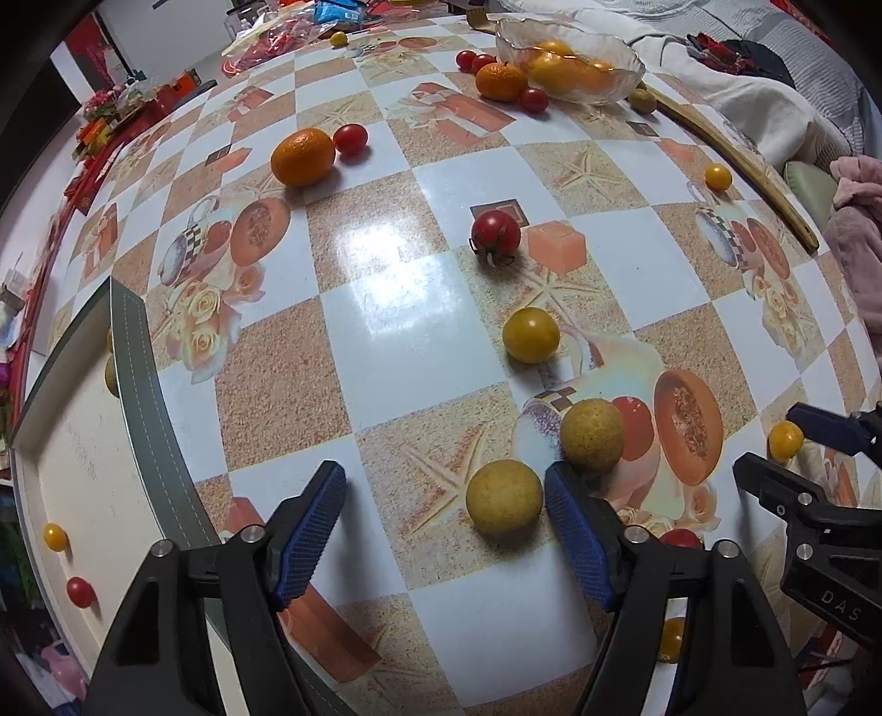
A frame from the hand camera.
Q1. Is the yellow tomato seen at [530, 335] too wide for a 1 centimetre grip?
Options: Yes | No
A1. Yes

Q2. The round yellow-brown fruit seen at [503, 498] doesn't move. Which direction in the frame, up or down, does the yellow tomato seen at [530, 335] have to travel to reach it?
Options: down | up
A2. down

